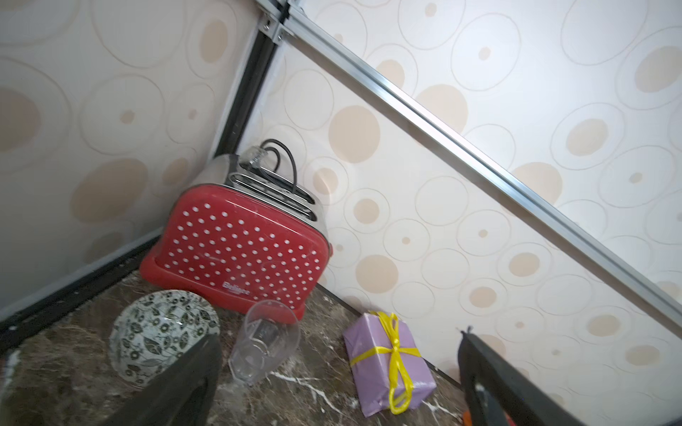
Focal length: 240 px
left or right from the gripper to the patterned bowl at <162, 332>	left
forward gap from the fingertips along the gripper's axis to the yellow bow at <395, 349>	0.225 m
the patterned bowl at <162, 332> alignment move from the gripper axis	left by 0.239 m, then down by 0.195 m
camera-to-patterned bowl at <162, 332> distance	0.325 m
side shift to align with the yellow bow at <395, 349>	right by 0.106 m
